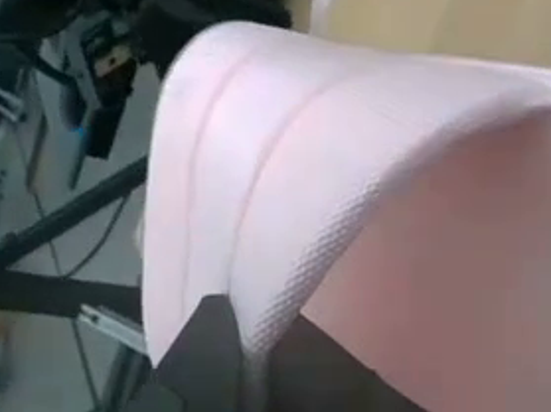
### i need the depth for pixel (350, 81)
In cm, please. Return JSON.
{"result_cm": 10.9}

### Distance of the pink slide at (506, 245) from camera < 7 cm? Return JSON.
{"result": false}

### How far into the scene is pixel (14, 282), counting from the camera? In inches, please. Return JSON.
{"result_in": 24.9}

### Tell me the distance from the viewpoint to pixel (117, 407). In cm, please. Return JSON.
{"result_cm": 77.5}

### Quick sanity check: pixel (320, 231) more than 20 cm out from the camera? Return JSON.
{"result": false}

